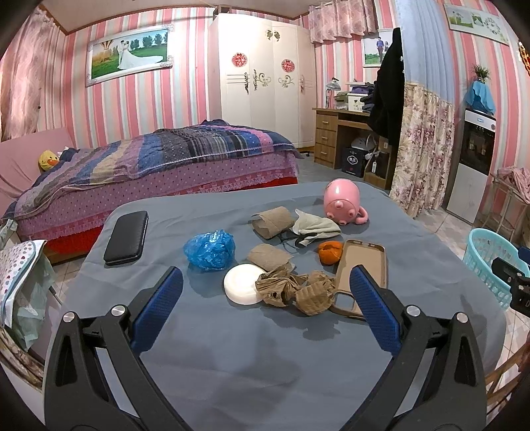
Suppose someone exchanges the positions of the white double-door wardrobe at pixel (262, 69) and the pink pig-faced ceramic mug at pixel (343, 207); where would the white double-door wardrobe at pixel (262, 69) sit relative to the pink pig-faced ceramic mug at pixel (343, 207) in the photo, right or left? right
If the photo were a map with north at the top, would the pink pig-faced ceramic mug at pixel (343, 207) be south of the white double-door wardrobe at pixel (262, 69)? yes
